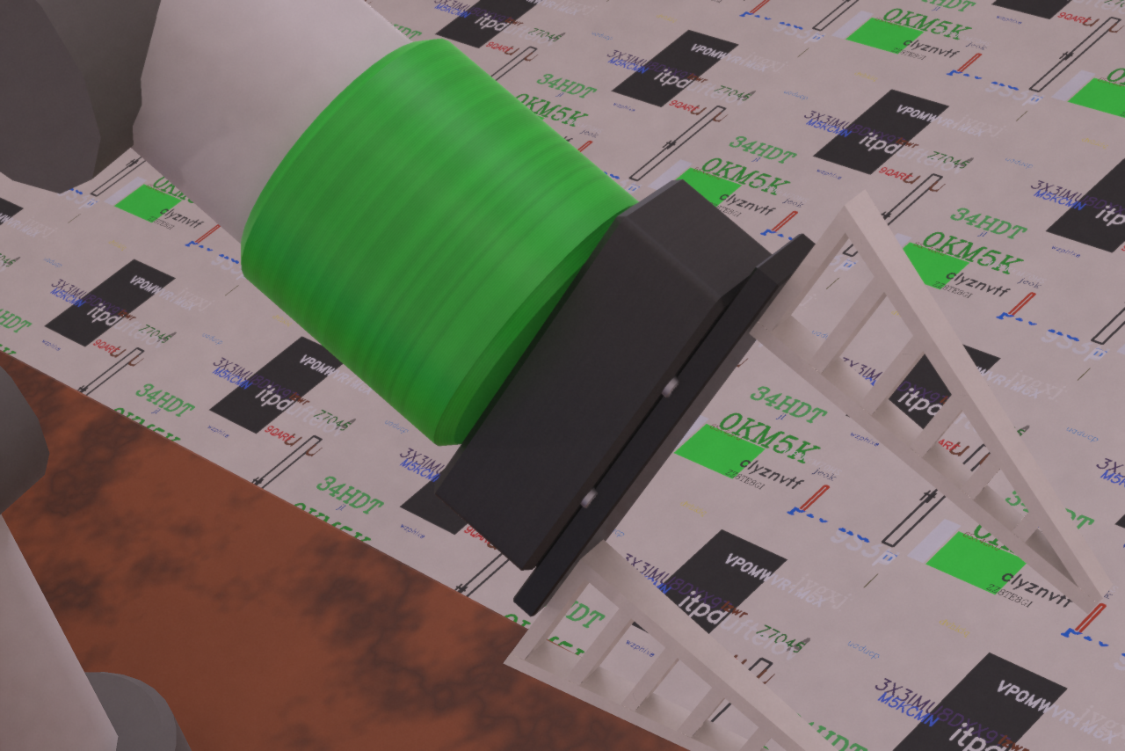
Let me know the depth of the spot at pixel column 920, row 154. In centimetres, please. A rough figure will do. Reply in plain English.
From the lens, the spot at pixel column 920, row 154 is about 225 centimeters away.
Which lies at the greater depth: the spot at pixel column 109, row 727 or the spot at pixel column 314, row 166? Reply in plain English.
Of the spot at pixel column 109, row 727 and the spot at pixel column 314, row 166, the camera is farther from the spot at pixel column 109, row 727.
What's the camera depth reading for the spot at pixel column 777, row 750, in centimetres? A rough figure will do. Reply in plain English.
The camera sees the spot at pixel column 777, row 750 at a depth of 178 centimeters.
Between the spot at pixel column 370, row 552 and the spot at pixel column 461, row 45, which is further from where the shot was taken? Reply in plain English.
Out of the spot at pixel column 461, row 45 and the spot at pixel column 370, row 552, the one further from the camera is the spot at pixel column 461, row 45.
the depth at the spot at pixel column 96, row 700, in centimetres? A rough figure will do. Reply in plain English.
The distance from the camera to the spot at pixel column 96, row 700 is 94 centimeters.
